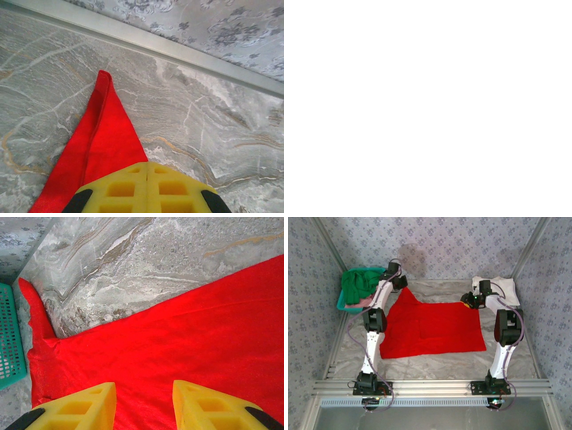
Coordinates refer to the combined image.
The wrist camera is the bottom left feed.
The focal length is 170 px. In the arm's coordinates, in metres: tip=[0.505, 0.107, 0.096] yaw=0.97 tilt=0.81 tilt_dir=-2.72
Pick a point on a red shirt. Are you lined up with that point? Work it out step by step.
Red shirt: pixel (177, 336)
Going straight down, the gripper lands at: (202, 360)
Gap right in the image ≈ -0.023 m
Gap up in the image ≈ 0.018 m
Image right, in the arm's axes = (cos(yaw), sin(yaw)) = (cos(0.97), sin(0.97)) = (0.565, 0.825)
Image up, in the arm's axes = (-sin(yaw), cos(yaw)) = (-0.825, 0.565)
Move = gap right × image right + gap up × image up = -0.023 × (0.565, 0.825) + 0.018 × (-0.825, 0.565) = (-0.028, -0.009) m
Goal = tip + move = (0.505, 0.107) + (-0.028, -0.009) = (0.477, 0.098) m
Length of the move = √((-0.028)² + (-0.009)²) = 0.029 m
Lined up (within 0.02 m)? 0.029 ≥ 0.02, so no
